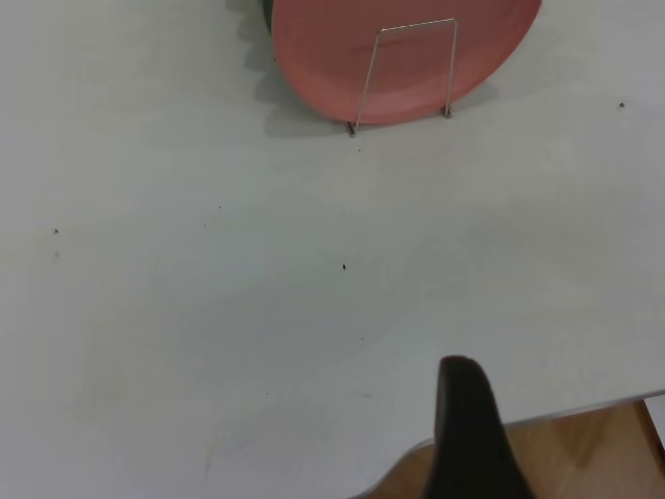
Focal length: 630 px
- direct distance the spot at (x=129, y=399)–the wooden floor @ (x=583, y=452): 30 cm
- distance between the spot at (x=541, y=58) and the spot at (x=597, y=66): 5 cm
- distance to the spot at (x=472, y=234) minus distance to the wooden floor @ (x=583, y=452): 7 cm
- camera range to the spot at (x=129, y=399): 43 cm
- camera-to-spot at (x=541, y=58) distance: 57 cm
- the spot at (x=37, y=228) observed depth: 48 cm
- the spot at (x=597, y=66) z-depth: 57 cm
